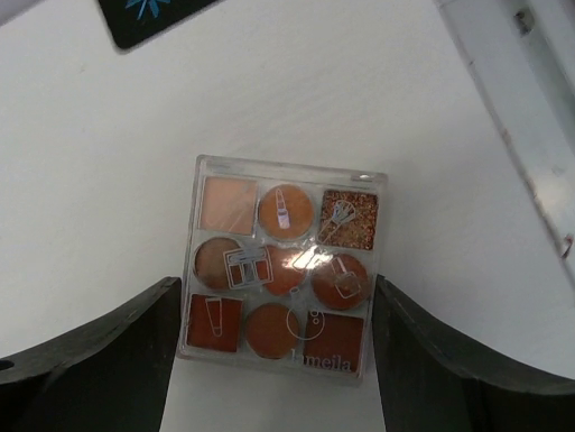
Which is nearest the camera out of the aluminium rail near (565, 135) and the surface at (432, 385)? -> The surface at (432, 385)
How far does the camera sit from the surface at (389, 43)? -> 15.5 centimeters
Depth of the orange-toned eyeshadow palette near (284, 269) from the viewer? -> 14.5 centimeters
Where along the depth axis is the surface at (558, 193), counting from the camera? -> 15.1 centimeters
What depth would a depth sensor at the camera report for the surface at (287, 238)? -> 14.7 centimeters
